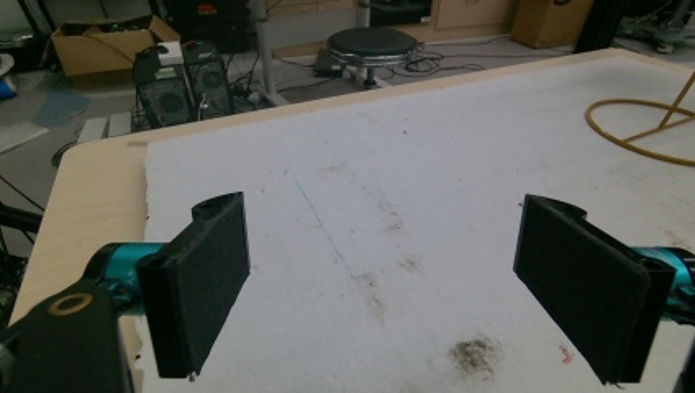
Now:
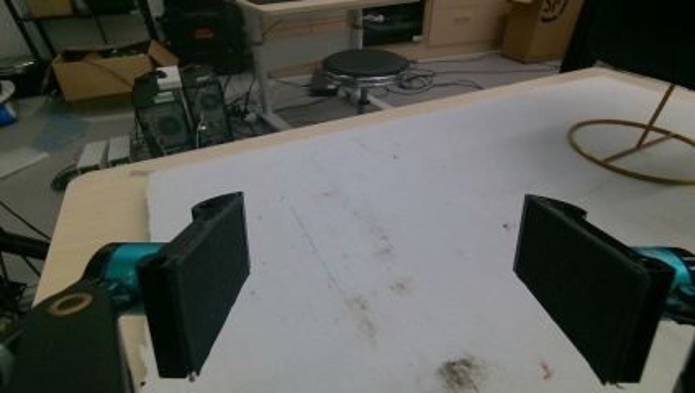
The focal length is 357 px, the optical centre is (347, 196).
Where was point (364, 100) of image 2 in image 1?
[370, 80]
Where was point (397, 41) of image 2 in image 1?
[404, 22]
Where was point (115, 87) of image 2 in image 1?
[116, 63]
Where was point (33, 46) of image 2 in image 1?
[32, 19]
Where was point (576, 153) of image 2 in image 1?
[594, 132]
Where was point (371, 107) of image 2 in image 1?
[377, 87]
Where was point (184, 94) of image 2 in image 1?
[186, 70]
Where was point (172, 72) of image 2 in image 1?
[174, 48]
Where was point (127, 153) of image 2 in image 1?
[128, 129]
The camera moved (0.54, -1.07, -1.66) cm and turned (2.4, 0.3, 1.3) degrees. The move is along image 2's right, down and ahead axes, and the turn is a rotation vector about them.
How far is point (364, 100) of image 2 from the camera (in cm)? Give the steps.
In image 1: (370, 80)
Lens distortion: small
Corrected for the turn = (370, 80) rotated by (-2.4, -0.3, -1.3) degrees = (365, 96)
Shift in y = 96 - 100 = -4 px, too small to triangulate
Depth by eye: about 136.5 cm
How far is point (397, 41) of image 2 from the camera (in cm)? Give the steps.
In image 1: (404, 22)
Lens distortion: small
Corrected for the turn = (404, 22) rotated by (-2.4, -0.3, -1.3) degrees = (397, 39)
Shift in y = 39 - 41 = -2 px, too small to triangulate
Depth by eye: about 272.5 cm
